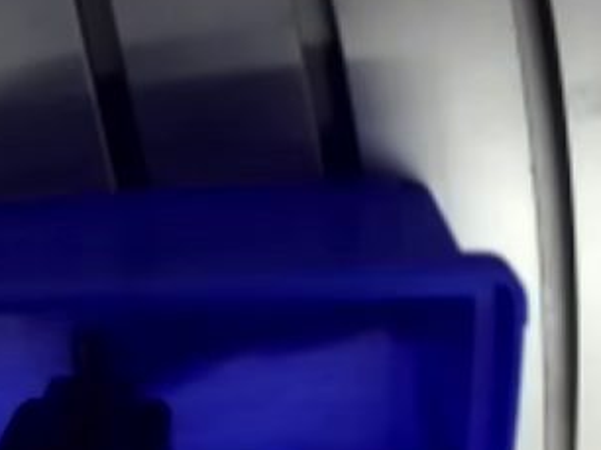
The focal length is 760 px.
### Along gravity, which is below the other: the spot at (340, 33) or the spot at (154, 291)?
spot at (340, 33)

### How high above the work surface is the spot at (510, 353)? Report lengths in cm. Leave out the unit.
7.5

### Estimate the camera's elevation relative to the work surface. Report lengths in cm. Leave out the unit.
17.4

